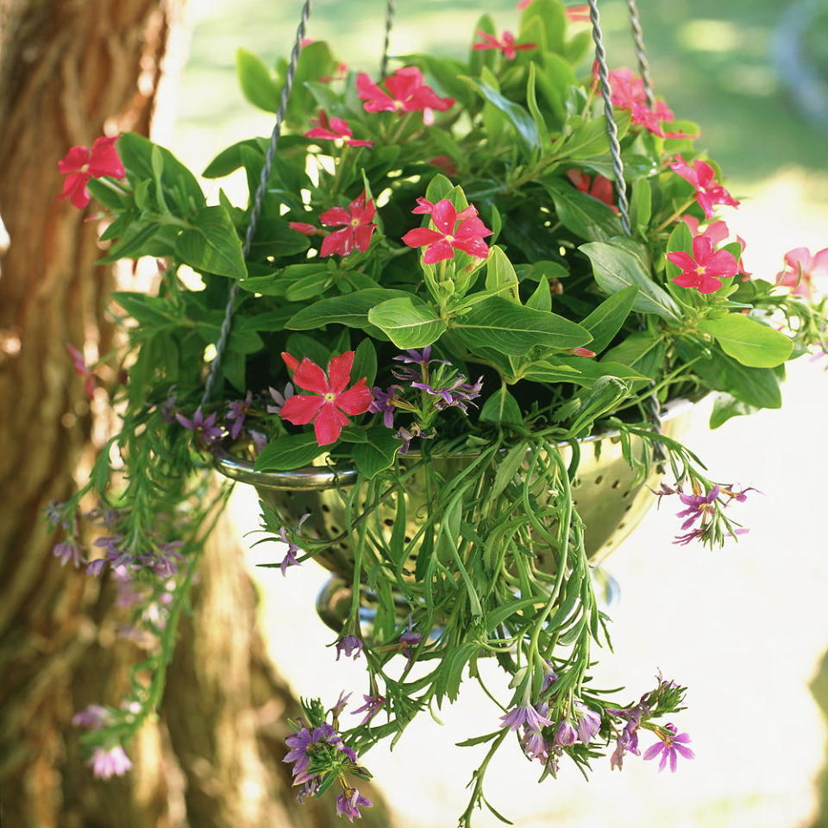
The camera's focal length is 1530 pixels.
distance the pink flower @ (325, 396) to the green leaf @ (517, 328) (millimeters):
102
estimated width of the pink flower @ (325, 396) (millimeters):
43
viewer distance to the pink flower @ (325, 396) (millimeters):
769
measured depth of the green leaf @ (517, 328) (millimeters):
748
viewer distance to the hanging basket @ (327, 510) (millimeters):
855
